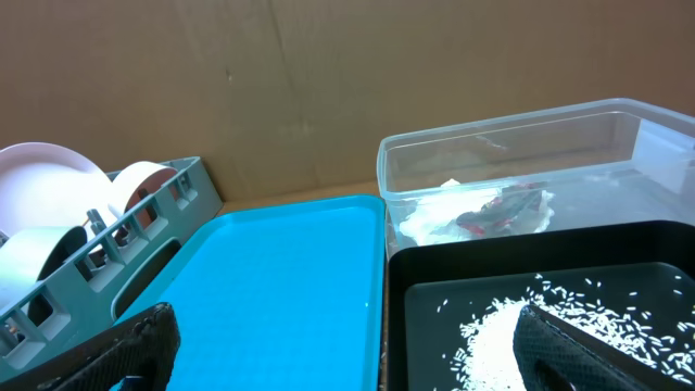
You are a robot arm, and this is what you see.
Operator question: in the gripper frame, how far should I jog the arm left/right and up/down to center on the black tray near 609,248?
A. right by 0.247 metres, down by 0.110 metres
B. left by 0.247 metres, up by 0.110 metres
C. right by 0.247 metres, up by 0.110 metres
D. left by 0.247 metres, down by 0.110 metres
A
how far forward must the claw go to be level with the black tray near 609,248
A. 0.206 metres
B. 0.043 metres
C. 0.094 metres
A
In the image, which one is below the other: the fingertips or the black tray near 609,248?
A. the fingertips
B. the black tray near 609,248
A
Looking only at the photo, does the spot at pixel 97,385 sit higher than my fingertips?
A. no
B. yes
A
